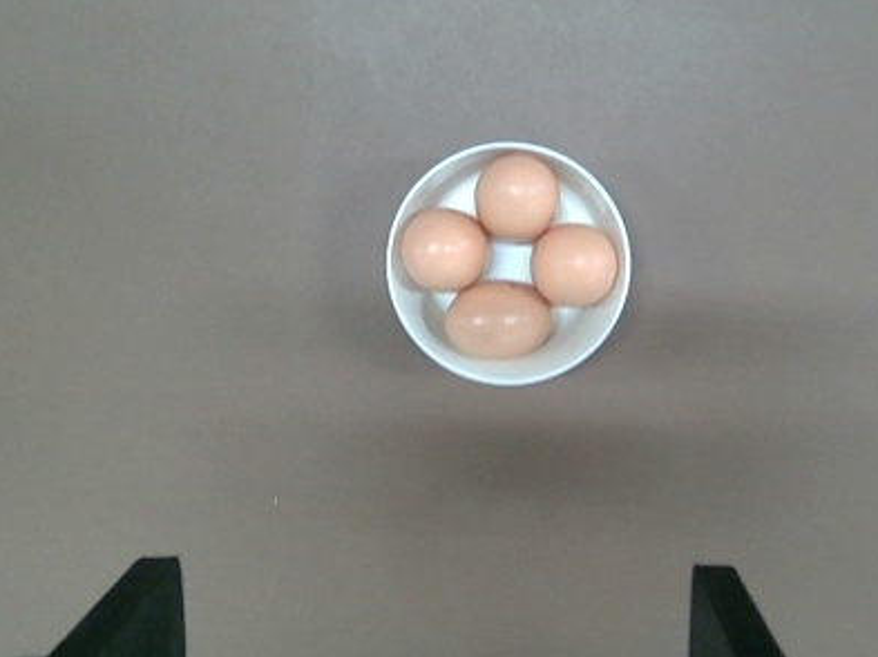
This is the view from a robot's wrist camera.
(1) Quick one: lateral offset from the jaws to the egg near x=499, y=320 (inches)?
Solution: Right by 0.5 inches.
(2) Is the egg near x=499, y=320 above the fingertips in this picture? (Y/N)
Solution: Y.
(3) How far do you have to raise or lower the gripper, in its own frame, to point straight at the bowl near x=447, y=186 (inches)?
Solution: Up by 2.7 inches.
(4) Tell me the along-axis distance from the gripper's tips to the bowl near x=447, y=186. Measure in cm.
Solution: 28.8 centimeters.
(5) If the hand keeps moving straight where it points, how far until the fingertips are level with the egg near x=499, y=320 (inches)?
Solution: 10.6 inches.
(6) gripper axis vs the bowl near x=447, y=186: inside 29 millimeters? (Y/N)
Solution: N.
